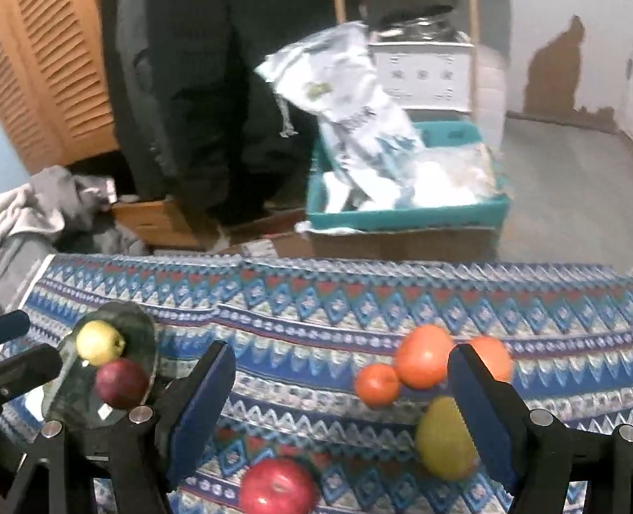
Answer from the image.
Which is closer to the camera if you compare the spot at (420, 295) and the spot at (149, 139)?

Closer: the spot at (420, 295)

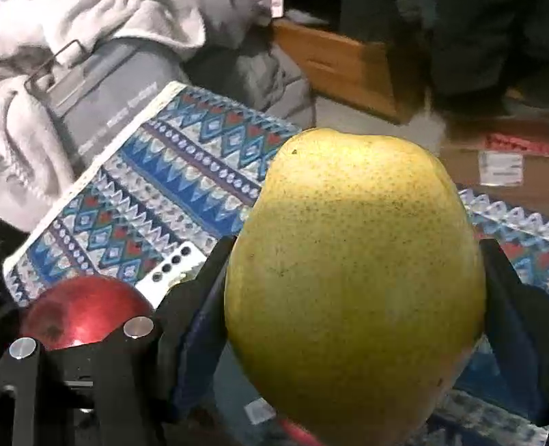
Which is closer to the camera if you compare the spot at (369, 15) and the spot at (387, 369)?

Closer: the spot at (387, 369)

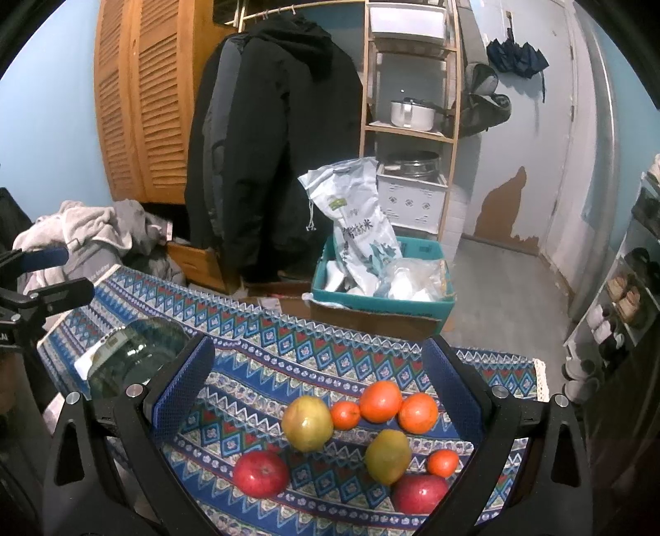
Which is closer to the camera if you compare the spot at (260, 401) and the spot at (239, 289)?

Closer: the spot at (260, 401)

